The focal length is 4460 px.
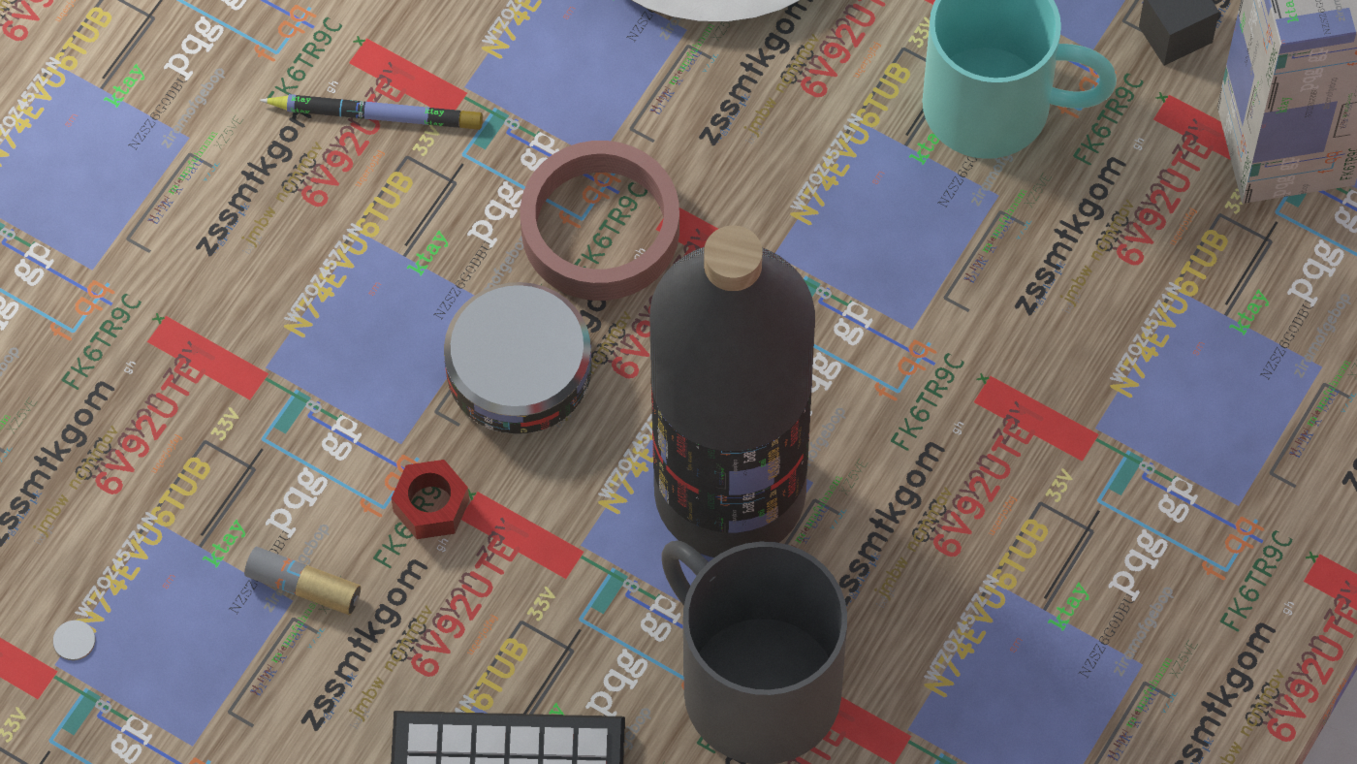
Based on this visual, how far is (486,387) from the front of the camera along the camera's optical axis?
8.420ft

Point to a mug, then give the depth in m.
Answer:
(760, 648), 2.532 m

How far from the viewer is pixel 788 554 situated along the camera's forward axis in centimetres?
244.6

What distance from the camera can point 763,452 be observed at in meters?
2.428

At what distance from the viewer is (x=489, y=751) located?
249.4 cm

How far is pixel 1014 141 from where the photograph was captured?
265.1 cm

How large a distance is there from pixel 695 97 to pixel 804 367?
1.160ft

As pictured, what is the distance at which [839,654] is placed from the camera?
7.951 ft

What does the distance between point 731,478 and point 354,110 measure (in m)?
0.379

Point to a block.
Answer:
(1178, 26)

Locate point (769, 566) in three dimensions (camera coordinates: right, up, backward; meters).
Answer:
(0.050, -0.102, -2.467)

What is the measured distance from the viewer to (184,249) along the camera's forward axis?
2.643m

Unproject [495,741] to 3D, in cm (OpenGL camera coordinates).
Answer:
(-10.2, -20.1, -249.6)

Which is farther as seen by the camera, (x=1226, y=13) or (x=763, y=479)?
(x=1226, y=13)

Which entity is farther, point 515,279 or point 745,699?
point 515,279

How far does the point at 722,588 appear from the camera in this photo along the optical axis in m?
2.480

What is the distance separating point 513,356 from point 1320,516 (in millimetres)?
474

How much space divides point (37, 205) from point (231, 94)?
135 mm

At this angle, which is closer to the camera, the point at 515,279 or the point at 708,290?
the point at 708,290
